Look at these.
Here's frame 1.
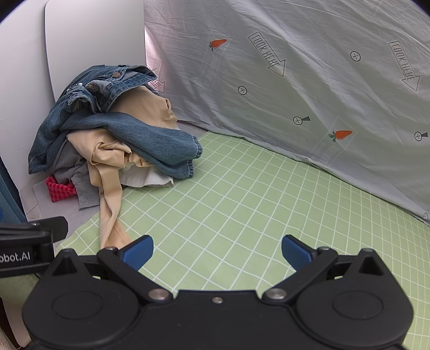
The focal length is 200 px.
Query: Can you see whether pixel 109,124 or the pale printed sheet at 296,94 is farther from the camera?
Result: the pale printed sheet at 296,94
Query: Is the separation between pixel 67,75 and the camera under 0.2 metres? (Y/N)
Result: N
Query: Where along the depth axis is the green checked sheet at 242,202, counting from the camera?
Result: 0.441 metres
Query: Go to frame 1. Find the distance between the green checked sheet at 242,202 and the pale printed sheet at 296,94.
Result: 0.334 metres
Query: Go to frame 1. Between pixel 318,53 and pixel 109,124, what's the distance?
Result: 0.538 metres
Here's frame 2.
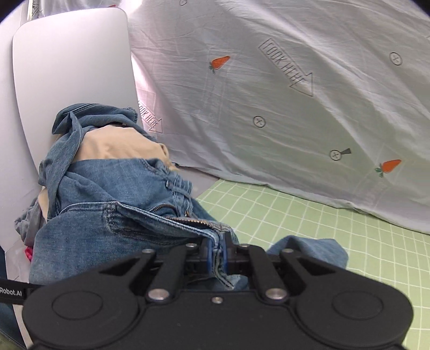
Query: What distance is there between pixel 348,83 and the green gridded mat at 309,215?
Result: 0.289 metres
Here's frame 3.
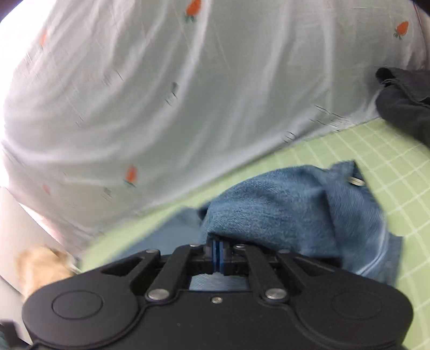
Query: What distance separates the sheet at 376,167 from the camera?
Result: 0.261 metres
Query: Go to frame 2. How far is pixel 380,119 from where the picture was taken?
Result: 0.287 metres
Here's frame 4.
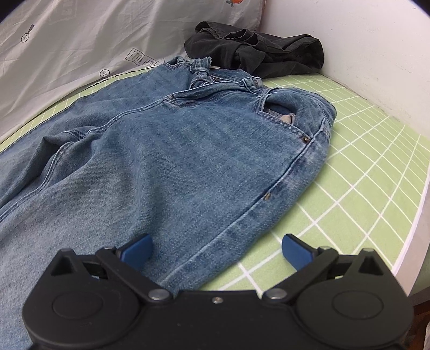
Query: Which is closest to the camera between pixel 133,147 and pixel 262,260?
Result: pixel 262,260
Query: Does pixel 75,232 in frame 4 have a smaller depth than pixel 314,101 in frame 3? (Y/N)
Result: Y
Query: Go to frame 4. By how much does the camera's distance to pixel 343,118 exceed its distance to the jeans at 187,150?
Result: 0.088 metres
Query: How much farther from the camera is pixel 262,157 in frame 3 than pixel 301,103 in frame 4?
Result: 0.283 metres
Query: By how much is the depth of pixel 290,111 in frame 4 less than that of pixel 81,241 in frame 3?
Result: 0.590 metres
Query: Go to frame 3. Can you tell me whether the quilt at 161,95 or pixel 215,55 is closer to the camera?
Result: pixel 215,55
